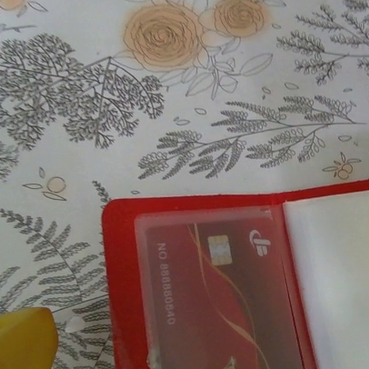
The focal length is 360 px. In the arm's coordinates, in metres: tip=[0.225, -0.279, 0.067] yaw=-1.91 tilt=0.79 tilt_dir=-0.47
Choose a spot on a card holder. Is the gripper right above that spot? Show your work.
Card holder: pixel (122, 274)
Spot straight below the gripper: (218, 320)
Error right in the image ≈ -0.034 m
Error up in the image ≈ 0.015 m
Image right, in the arm's axes = (cos(yaw), sin(yaw)) = (cos(-1.91), sin(-1.91)) = (-0.333, -0.943)
Image up, in the arm's axes = (-sin(yaw), cos(yaw)) = (0.943, -0.333)
Move = error right * image right + error up * image up = -0.034 * (-0.333, -0.943) + 0.015 * (0.943, -0.333) = (0.025, 0.027) m
Target = tip + move = (0.225, -0.279) + (0.025, 0.027) = (0.250, -0.252) m
Distance to move = sqrt(0.025^2 + 0.027^2) = 0.037 m
Lined up (within 0.02 m)? 0.037 >= 0.02, so no
